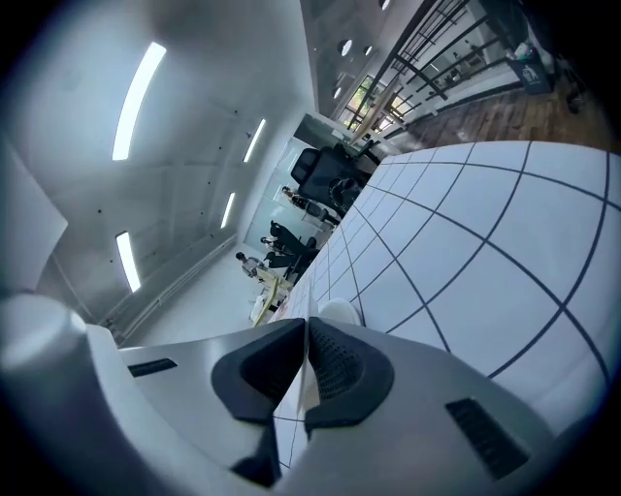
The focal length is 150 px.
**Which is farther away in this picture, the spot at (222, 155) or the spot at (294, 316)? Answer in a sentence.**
Measured from the camera, the farther of the spot at (222, 155) and the spot at (294, 316) is the spot at (222, 155).

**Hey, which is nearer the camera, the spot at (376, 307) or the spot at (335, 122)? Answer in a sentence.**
Weighing the spot at (376, 307) against the spot at (335, 122) for camera distance, the nearer is the spot at (376, 307).

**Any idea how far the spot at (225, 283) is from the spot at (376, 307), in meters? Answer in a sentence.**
The distance separating the spot at (225, 283) and the spot at (376, 307) is roughly 4.97 meters.

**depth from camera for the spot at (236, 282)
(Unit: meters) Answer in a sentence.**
The camera sees the spot at (236, 282) at a depth of 4.42 meters.

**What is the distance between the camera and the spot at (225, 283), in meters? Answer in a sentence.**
Seen from the camera, the spot at (225, 283) lies at a depth of 4.18 meters.

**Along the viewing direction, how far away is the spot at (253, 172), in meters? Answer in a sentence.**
The range from the camera to the spot at (253, 172) is 4.53 meters.

